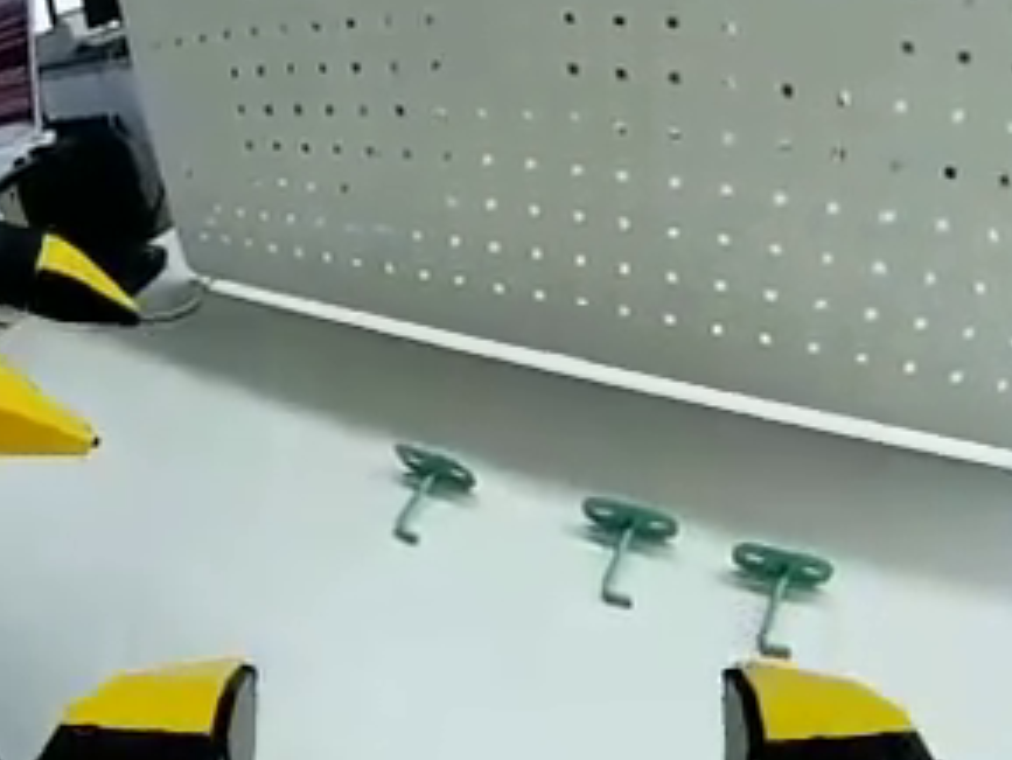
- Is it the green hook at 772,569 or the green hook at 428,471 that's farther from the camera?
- the green hook at 428,471
